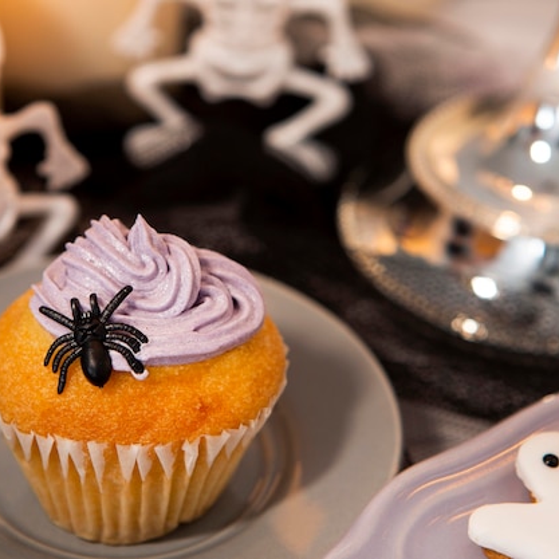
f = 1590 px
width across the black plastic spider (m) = 0.021
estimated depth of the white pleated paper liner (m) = 0.361
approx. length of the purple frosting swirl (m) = 0.050
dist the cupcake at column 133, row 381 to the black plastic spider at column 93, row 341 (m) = 0.014
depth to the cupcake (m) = 0.352
